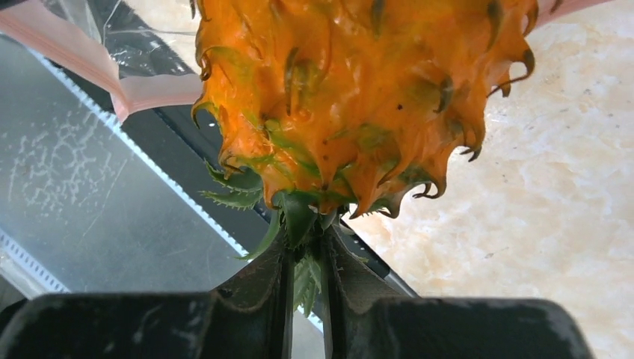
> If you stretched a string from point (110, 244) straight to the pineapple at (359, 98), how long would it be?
approximately 50.0 cm
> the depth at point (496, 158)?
approximately 26.7 cm
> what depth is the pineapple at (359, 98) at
approximately 8.0 cm
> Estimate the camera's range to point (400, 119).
approximately 8.4 cm
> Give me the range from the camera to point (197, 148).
approximately 35.2 cm
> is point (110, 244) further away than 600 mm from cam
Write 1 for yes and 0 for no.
0
